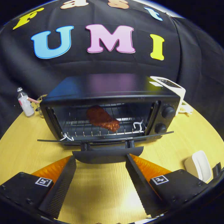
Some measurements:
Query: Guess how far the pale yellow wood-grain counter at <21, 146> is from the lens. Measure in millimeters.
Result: Roughly 257 mm.
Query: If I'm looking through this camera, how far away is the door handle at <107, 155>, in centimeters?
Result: Roughly 14.1 cm.
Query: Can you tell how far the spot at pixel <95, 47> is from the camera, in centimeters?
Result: Roughly 57.5 cm.
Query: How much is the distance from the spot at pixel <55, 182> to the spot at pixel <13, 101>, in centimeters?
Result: Roughly 90.8 cm.
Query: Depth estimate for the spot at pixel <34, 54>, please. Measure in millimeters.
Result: Roughly 446 mm.
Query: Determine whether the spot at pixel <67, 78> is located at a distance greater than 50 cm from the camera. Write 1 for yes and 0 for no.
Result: 0
